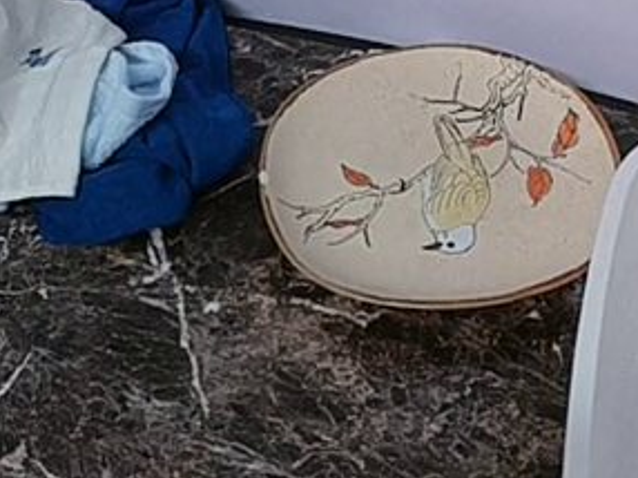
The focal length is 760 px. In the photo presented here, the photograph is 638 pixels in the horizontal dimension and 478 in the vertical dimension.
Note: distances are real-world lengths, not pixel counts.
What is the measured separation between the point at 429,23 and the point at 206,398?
0.306 metres

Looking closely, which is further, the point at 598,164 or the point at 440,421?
the point at 598,164

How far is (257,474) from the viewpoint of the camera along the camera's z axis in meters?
0.326

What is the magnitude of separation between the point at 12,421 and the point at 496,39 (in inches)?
15.12

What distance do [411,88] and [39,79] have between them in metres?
0.231

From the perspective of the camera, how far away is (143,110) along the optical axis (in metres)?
0.405

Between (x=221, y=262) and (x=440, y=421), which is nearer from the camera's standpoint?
(x=440, y=421)

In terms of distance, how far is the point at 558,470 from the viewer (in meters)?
0.313

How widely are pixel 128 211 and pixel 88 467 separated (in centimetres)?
14.1

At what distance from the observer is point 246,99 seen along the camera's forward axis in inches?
19.46

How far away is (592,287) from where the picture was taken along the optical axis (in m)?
0.278

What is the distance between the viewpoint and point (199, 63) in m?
0.506

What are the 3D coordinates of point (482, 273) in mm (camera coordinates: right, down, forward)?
(80, 16, 367)

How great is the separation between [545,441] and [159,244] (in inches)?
9.09

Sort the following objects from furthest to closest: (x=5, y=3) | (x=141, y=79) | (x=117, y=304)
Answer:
(x=5, y=3)
(x=141, y=79)
(x=117, y=304)

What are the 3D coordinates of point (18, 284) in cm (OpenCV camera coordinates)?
(-17.0, 2.6, 41.1)

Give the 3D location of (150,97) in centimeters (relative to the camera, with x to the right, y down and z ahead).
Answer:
(-9.1, -7.8, 40.5)

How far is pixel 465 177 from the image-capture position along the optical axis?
413 mm

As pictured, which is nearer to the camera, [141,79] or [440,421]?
[440,421]

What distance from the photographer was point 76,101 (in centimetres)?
42.3

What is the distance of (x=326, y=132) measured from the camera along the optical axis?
0.440 m

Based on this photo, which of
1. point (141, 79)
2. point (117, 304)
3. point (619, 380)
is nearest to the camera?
point (619, 380)

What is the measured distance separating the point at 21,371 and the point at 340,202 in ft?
0.630
